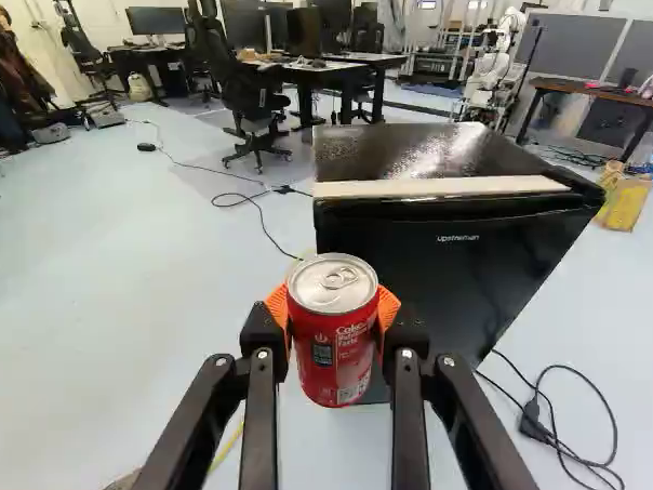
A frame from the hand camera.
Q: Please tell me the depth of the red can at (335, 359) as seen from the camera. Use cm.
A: 16.8 centimetres
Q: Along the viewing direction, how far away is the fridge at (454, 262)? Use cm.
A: 46.3 centimetres
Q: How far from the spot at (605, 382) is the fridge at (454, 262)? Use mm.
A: 1070 millimetres
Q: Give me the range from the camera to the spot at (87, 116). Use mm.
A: 3419 millimetres
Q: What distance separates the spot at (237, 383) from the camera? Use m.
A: 0.119 metres
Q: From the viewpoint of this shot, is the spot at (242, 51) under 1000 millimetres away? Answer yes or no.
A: No
